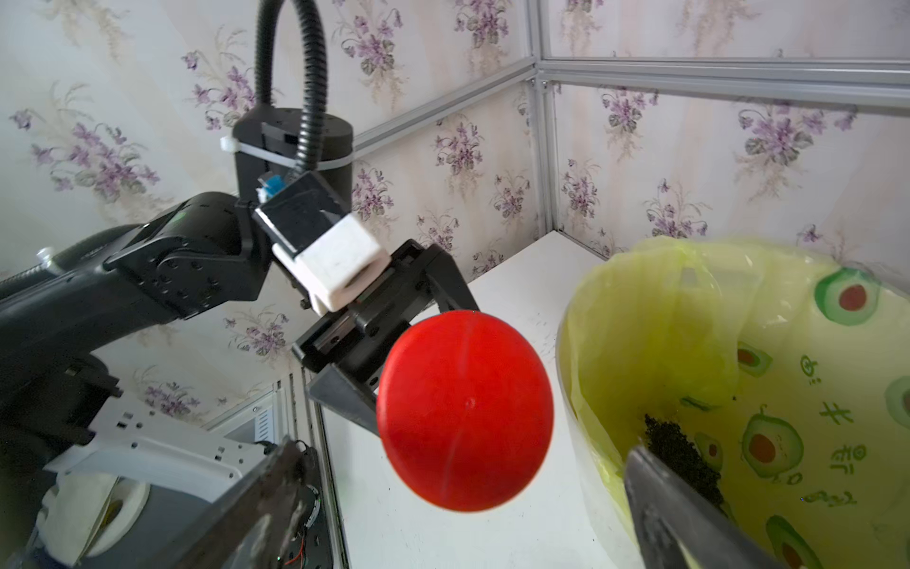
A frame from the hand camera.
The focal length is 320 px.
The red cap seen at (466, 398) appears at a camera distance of 11.1 centimetres.
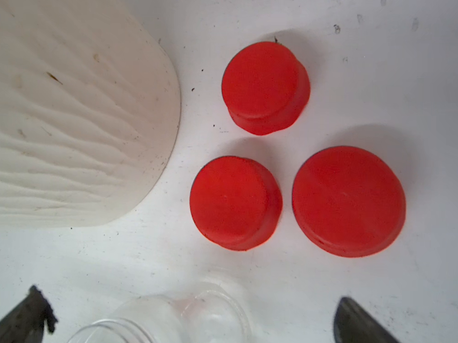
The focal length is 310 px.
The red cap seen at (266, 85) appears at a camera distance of 24.5 centimetres.
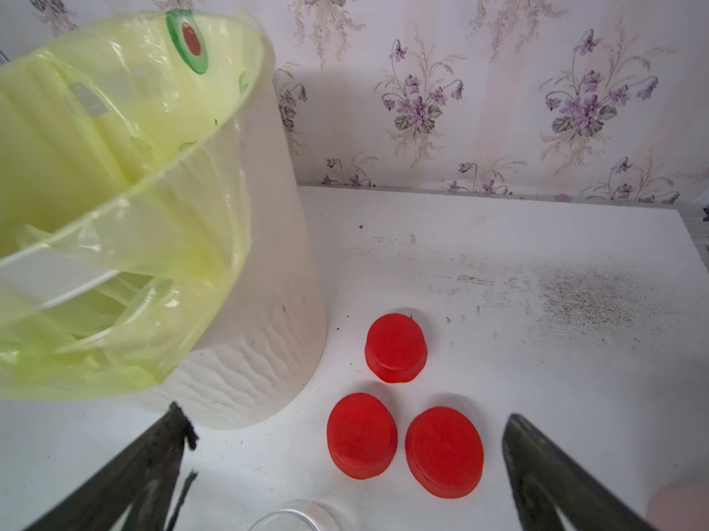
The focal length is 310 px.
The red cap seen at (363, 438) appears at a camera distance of 30.0 centimetres.
